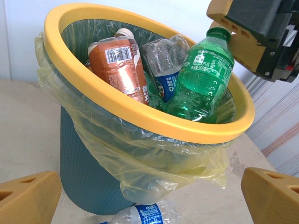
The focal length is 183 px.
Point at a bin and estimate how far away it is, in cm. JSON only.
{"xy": [140, 111], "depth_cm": 13.6}
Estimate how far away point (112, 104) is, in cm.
13.4
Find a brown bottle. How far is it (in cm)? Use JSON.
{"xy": [119, 65], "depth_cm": 19.1}
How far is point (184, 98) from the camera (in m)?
0.213
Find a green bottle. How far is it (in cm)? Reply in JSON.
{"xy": [201, 79], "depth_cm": 20.5}
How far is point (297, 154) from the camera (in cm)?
68.5
